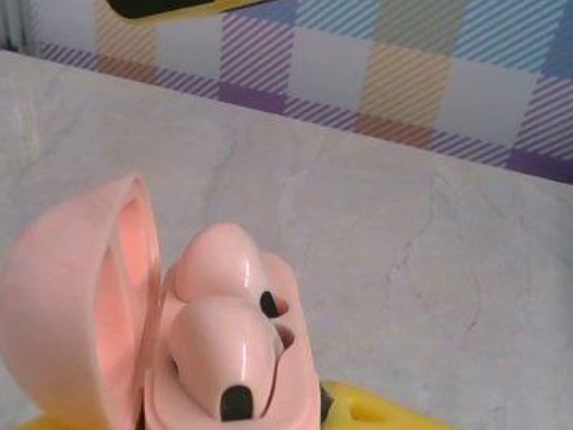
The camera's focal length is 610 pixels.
Ignore everything else; how wide is the pink-beige earbud seen at (224,346) (centimeters)? Don't use digits. Answer: one centimetre
I want to know how far the pink-beige earbud seen at (224,346) is from the camera. Use centimeters. Don't use digits. Answer: six centimetres
